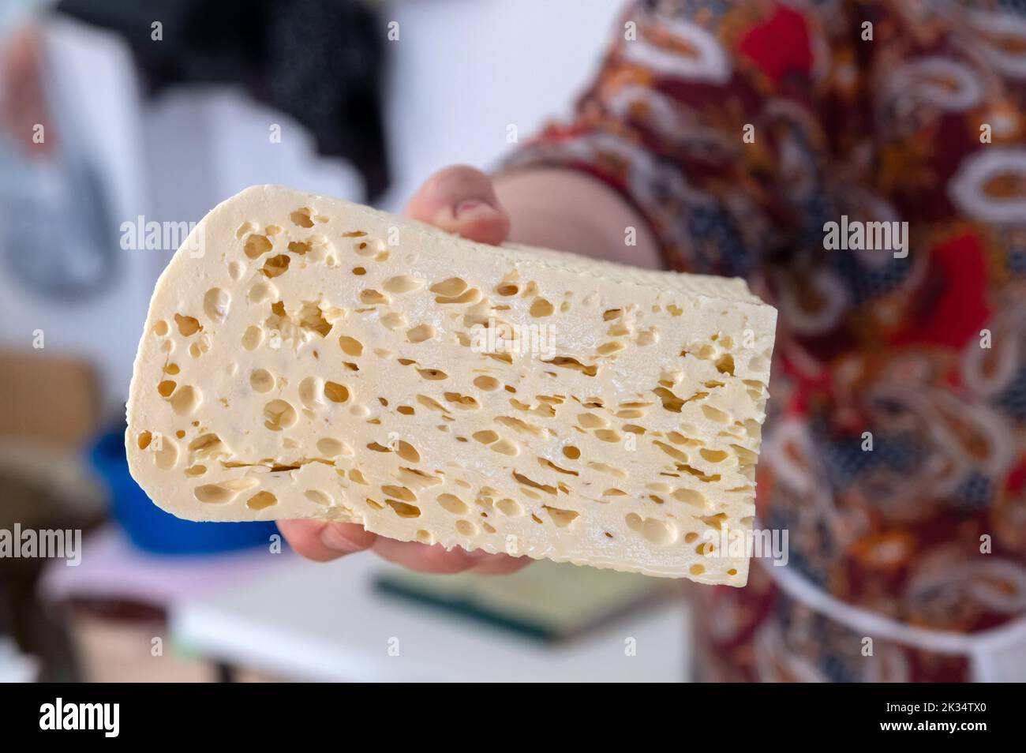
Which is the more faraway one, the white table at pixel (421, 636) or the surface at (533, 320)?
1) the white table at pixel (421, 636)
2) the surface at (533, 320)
1
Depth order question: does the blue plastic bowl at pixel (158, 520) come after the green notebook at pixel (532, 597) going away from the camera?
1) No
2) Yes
2
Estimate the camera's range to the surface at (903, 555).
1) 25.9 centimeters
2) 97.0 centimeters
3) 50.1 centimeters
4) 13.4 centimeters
2
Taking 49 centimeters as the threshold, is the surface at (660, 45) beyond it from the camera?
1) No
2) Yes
2
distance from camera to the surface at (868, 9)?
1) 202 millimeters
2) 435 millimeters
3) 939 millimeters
3
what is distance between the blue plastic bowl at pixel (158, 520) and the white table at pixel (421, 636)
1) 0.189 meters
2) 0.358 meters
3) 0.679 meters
2
